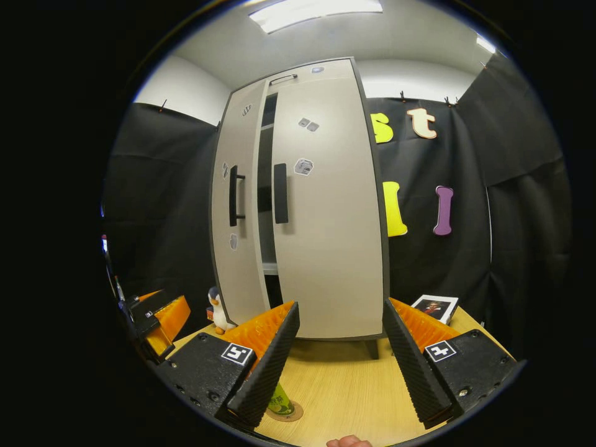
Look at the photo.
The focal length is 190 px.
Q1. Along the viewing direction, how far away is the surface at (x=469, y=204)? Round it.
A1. ~62 cm

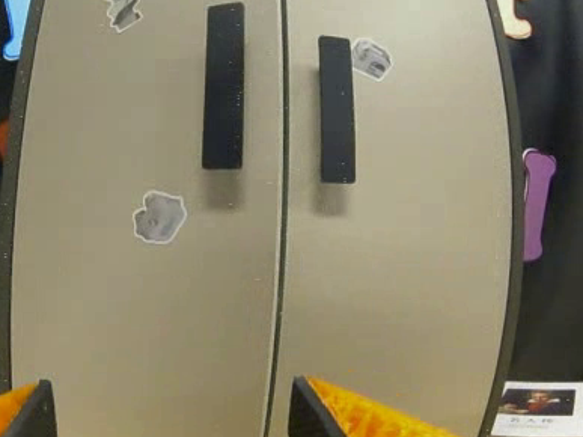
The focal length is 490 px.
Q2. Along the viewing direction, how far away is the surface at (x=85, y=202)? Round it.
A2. ~39 cm

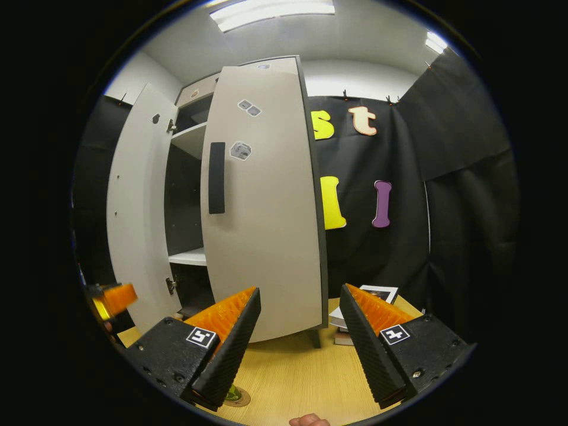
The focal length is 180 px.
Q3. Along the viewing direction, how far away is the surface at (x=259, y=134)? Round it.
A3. ~31 cm

